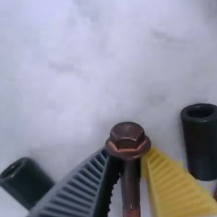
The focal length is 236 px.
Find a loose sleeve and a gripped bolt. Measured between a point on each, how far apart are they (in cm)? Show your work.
Loose sleeve: at (203, 141), depth ~ 10.6 cm
Gripped bolt: at (127, 141), depth ~ 9.8 cm
Gap in the image plane ~ 3.3 cm
Depth gap = 10.6 - 9.8 = 0.8 cm
Distance = sqrt(gap in the image plane**2 + depth gap**2) = sqrt(3.3**2 + 0.8**2) = 3.4 cm
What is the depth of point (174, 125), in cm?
11.7
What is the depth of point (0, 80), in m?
0.110
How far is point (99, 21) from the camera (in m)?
0.097
